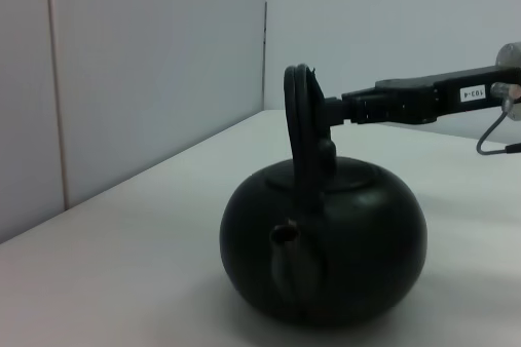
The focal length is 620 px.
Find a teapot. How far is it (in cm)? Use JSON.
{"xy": [324, 230], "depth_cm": 36.8}
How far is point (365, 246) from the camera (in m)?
0.369
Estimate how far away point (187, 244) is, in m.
0.502
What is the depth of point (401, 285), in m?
0.383
